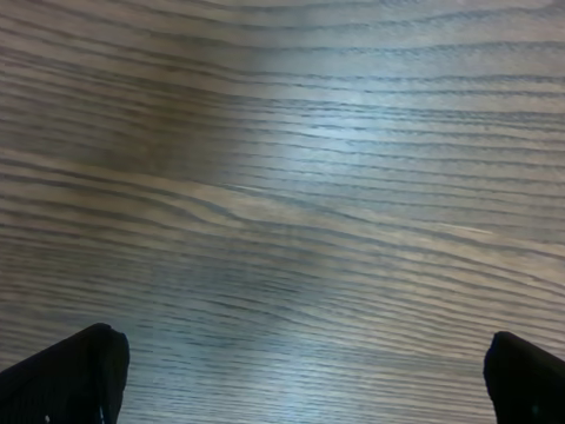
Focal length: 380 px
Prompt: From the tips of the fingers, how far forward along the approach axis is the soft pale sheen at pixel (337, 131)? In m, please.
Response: 0.104

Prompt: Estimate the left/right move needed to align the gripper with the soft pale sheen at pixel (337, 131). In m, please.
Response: right 0.016

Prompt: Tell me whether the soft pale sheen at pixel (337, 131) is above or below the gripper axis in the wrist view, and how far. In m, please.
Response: up 0.028

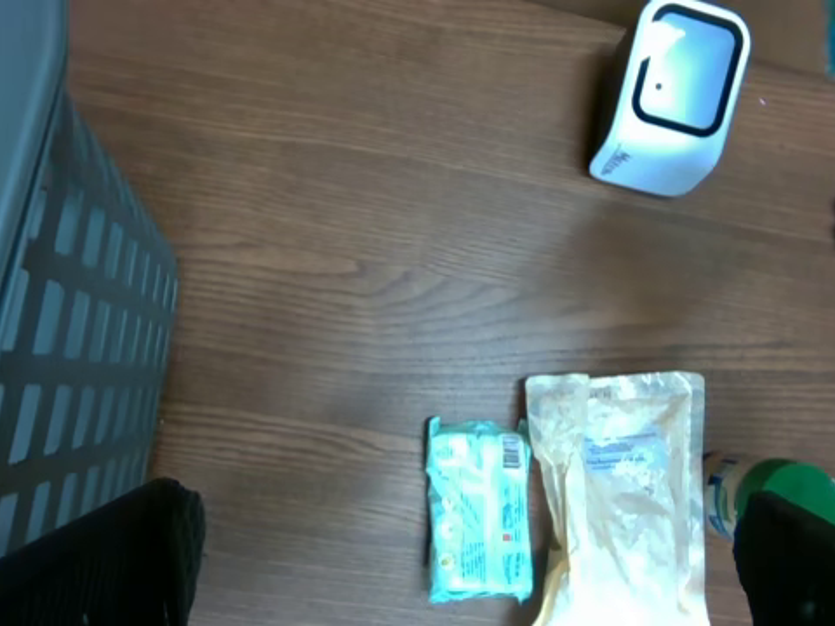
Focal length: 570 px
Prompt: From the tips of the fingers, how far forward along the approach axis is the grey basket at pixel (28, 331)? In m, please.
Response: 0.088

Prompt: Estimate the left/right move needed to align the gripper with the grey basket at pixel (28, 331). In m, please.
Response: left 0.140

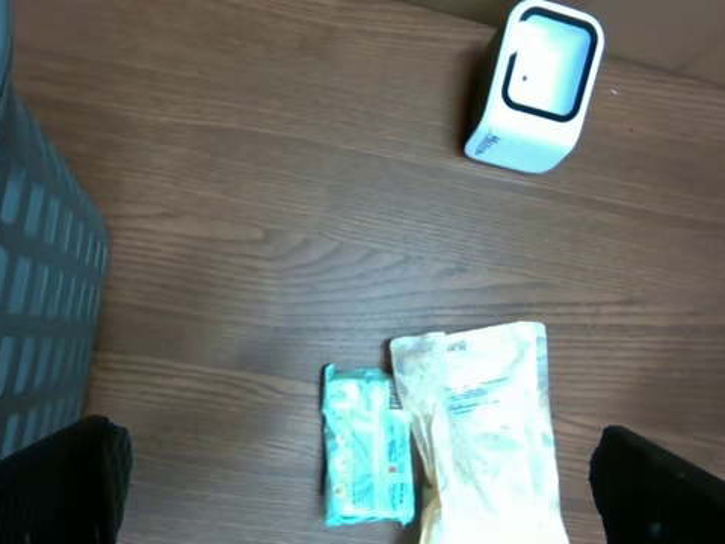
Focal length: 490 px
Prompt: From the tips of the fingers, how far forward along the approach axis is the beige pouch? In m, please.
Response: 0.239

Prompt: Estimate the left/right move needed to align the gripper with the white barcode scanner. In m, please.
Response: right 0.152

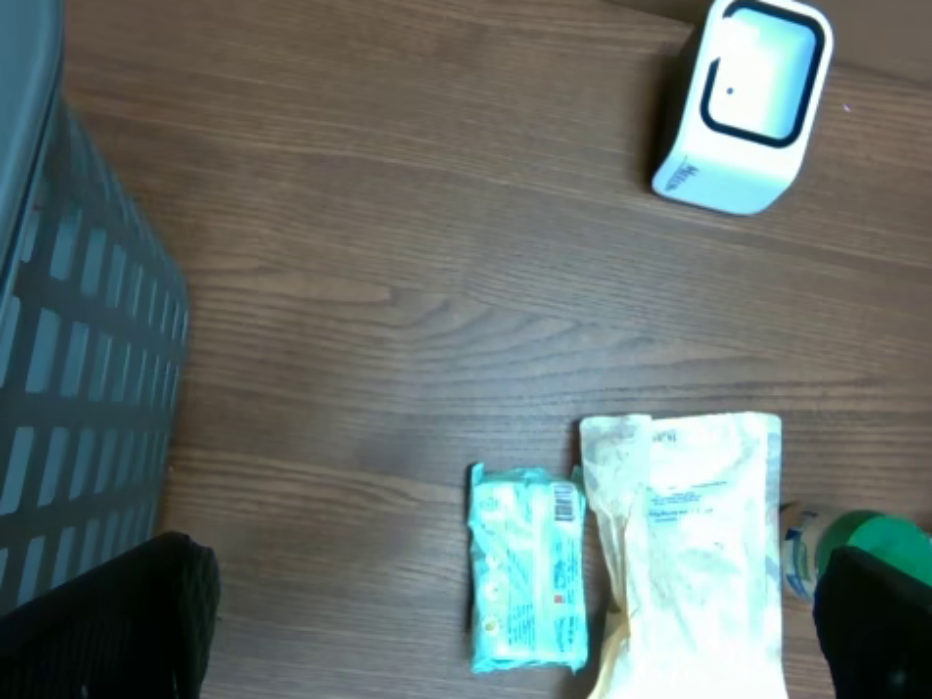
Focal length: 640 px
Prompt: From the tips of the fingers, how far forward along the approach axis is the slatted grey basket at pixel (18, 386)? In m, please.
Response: 0.086

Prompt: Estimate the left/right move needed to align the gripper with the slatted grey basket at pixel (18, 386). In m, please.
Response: left 0.141

